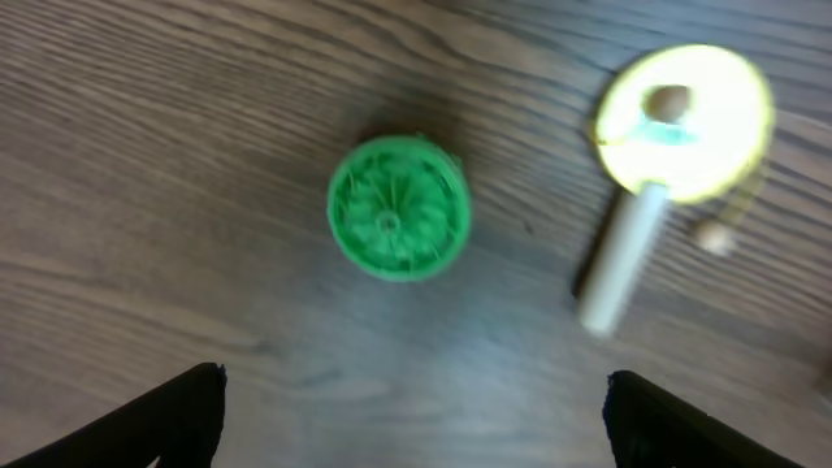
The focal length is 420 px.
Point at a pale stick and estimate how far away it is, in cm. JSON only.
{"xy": [624, 261], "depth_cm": 14.9}
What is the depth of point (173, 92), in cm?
16.8
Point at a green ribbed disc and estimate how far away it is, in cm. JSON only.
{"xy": [397, 209], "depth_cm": 14.6}
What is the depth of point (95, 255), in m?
0.20
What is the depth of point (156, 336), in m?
0.22
